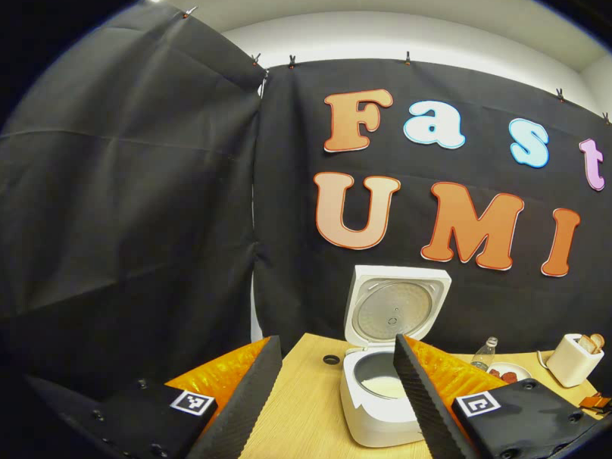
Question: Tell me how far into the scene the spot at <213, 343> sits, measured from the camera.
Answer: About 81.3 cm.

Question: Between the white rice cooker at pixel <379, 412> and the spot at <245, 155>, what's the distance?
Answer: About 103.7 cm.

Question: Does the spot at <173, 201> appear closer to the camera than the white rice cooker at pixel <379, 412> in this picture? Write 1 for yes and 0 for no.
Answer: 0

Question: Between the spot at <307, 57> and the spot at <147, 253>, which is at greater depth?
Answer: The spot at <307, 57>.

